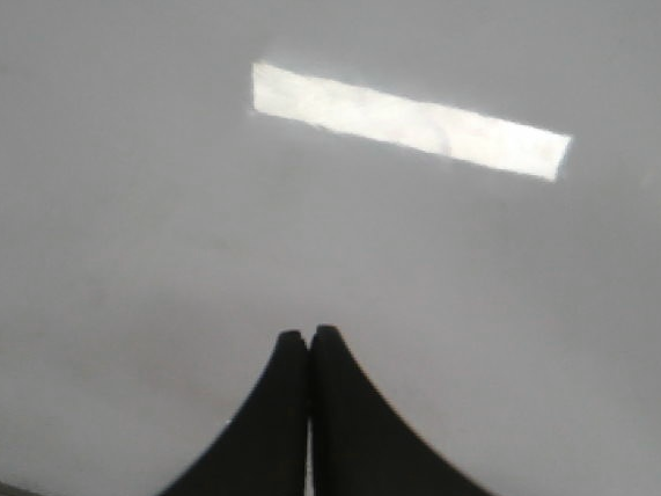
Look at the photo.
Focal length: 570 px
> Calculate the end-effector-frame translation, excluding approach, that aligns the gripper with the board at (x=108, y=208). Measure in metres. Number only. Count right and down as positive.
-0.073, -0.002
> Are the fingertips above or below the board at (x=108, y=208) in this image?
below
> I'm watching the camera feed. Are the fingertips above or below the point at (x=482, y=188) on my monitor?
below
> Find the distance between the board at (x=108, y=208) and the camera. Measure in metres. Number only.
0.208
